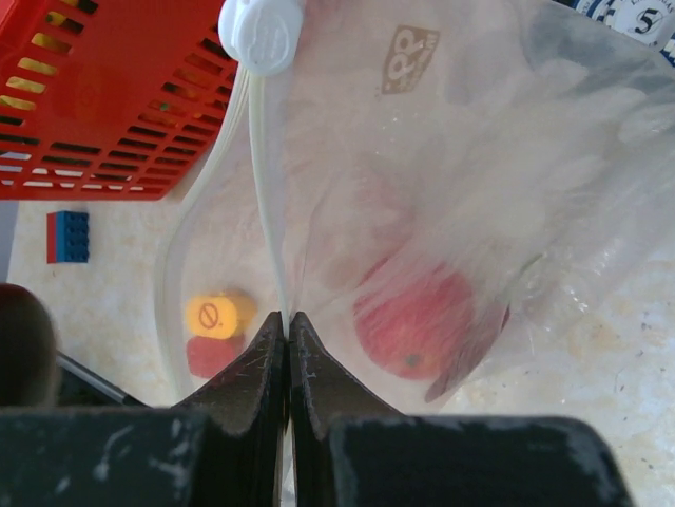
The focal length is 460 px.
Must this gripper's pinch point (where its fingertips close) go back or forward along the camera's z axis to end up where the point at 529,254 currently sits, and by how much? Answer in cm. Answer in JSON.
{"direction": "forward", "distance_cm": 17.6}

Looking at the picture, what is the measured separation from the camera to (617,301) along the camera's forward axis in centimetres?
30.1

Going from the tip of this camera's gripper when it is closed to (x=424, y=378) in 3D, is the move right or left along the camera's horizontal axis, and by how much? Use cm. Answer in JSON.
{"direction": "right", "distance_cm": 7.8}

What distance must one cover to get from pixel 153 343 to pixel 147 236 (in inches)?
4.75

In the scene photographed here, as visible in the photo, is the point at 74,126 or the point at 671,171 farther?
the point at 74,126

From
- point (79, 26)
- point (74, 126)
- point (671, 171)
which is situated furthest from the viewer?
point (74, 126)

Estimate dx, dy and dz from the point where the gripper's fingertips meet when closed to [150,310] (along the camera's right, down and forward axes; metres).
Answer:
(-0.194, 0.042, 0.346)

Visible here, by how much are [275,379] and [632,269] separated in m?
0.284

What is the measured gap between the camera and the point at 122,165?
15.53 inches

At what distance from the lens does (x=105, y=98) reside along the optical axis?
316mm

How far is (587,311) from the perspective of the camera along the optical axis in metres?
0.308

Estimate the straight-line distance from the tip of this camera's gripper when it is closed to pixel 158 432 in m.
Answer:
0.117

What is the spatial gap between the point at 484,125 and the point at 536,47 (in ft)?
0.178

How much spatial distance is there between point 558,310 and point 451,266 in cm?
7.4

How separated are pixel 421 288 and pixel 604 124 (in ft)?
0.504

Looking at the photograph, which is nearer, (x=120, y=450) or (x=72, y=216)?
(x=120, y=450)

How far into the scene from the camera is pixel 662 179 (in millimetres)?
290

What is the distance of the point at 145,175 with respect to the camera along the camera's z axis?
420mm

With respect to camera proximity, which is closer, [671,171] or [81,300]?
[671,171]

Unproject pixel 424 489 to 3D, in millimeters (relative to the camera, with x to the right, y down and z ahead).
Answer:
(6, 16, 31)

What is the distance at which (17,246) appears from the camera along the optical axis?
2.053 feet

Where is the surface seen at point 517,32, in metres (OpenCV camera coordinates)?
(0.113, -0.139, 0.296)

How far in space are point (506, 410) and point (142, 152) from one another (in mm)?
356

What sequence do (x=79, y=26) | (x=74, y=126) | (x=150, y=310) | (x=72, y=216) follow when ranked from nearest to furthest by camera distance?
(x=79, y=26), (x=74, y=126), (x=150, y=310), (x=72, y=216)

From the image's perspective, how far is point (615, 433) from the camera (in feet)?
0.978

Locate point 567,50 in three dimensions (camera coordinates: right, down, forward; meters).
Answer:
(0.138, -0.122, 0.285)

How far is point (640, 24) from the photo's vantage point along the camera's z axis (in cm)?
25.8
